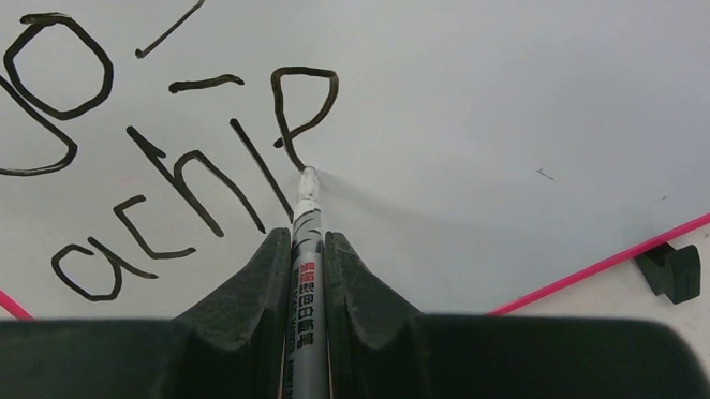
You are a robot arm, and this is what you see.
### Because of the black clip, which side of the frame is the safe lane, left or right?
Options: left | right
left

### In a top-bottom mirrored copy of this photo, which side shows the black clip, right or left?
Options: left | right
right

